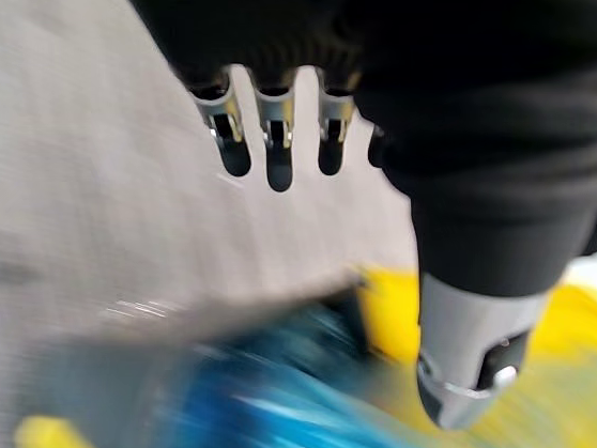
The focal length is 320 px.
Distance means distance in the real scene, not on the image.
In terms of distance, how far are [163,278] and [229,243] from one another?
0.196 m

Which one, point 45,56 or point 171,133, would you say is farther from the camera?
point 171,133

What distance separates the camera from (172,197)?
69.2 centimetres

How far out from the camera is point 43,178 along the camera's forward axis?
513 mm

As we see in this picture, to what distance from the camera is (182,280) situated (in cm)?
66.4

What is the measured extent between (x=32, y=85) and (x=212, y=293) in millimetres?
474

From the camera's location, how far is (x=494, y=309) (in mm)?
78

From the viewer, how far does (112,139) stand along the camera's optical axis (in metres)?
0.616

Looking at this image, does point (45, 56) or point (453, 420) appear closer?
point (453, 420)

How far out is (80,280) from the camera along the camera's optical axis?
1.700 ft

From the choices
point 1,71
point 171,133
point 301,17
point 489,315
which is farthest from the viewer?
point 171,133

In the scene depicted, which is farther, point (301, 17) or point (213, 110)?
point (213, 110)

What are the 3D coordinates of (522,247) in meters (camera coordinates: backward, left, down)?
(-0.067, -0.047, 0.005)

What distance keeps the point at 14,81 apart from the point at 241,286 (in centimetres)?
54.6

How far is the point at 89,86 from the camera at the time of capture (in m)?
0.605

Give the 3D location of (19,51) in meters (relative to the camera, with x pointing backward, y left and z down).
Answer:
(-0.528, 0.433, -0.267)

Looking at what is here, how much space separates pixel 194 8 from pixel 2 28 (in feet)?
2.216

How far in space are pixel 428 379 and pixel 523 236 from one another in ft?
0.196

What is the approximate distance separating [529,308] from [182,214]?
27.31 inches

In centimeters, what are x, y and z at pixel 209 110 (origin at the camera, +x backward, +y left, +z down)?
(-13.0, 3.4, -4.4)

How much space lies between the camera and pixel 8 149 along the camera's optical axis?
486 millimetres

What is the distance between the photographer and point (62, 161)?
54.0 cm

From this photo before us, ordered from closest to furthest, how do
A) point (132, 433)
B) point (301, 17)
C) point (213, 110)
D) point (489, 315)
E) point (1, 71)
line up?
point (301, 17)
point (489, 315)
point (213, 110)
point (132, 433)
point (1, 71)
